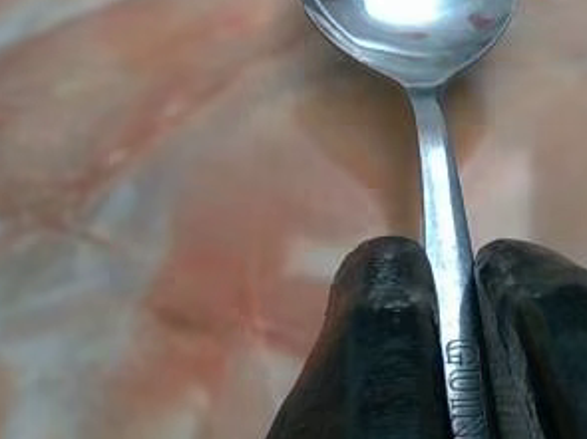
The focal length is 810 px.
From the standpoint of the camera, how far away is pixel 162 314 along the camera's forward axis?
0.12 meters

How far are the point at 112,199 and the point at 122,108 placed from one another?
0.067 ft

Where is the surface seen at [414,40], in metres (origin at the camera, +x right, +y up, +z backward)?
(0.022, 0.032, -0.140)

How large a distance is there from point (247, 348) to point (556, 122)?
0.07 metres

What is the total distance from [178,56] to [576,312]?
9.8 cm

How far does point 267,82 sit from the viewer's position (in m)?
0.14

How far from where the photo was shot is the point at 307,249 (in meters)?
0.12

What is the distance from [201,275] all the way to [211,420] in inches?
0.91

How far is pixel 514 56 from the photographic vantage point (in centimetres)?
14.5

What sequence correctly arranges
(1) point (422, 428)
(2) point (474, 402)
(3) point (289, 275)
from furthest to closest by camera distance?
(3) point (289, 275), (2) point (474, 402), (1) point (422, 428)

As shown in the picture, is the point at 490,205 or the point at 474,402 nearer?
the point at 474,402

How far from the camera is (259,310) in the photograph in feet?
0.38

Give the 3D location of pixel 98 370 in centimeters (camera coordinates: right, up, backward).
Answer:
(-2.6, -2.0, -11.1)

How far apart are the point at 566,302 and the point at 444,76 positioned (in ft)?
0.23

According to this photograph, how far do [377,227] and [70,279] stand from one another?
0.151 feet

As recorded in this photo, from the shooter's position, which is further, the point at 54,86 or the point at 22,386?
the point at 54,86

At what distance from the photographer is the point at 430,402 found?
6.6cm

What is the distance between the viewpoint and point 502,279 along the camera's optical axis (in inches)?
3.50

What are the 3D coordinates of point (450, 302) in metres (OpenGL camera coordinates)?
(0.022, -0.011, -0.108)

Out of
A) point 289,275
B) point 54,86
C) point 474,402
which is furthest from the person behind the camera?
point 54,86

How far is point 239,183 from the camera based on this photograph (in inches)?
5.13

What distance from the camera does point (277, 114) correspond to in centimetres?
13.9

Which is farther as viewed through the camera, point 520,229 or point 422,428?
point 520,229
